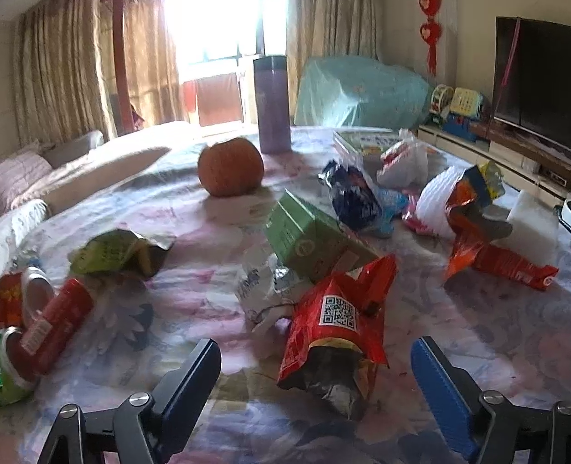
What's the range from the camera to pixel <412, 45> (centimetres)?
Maybe 187.9 cm.

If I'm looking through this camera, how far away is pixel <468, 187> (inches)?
Maybe 7.1 in.

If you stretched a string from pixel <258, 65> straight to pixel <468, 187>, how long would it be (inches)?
Just about 17.8 in.

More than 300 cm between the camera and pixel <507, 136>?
no

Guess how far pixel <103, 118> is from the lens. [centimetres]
188.1 cm.

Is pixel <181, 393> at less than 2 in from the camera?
no

